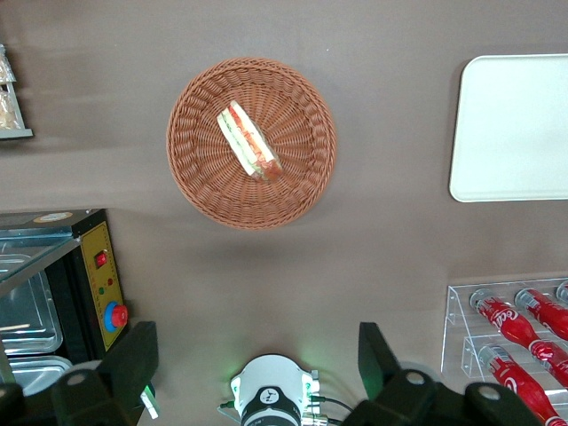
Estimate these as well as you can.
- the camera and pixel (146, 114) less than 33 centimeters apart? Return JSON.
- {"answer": false}
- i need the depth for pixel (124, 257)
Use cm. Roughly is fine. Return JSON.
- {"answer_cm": 71}
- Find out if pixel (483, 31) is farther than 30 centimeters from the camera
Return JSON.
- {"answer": true}
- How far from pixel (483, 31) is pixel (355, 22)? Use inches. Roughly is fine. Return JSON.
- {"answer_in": 9}
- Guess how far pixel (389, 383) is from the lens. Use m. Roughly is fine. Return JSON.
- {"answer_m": 0.10}
